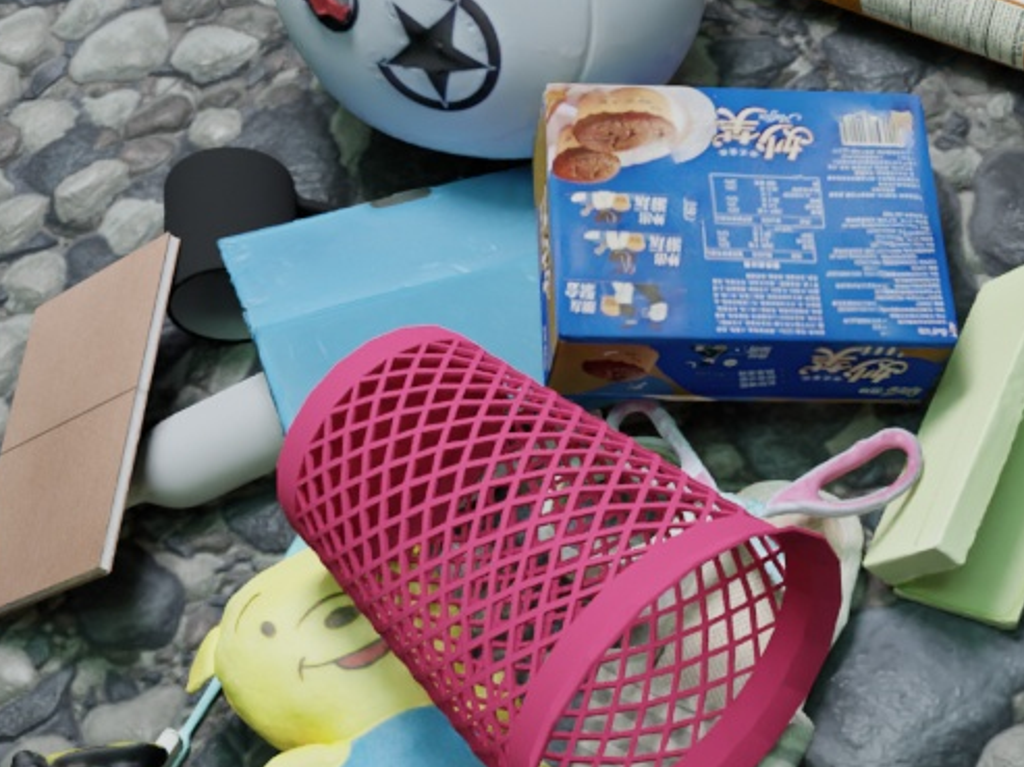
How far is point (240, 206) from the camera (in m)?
1.085
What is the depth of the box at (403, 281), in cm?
103.8
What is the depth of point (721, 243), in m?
0.965
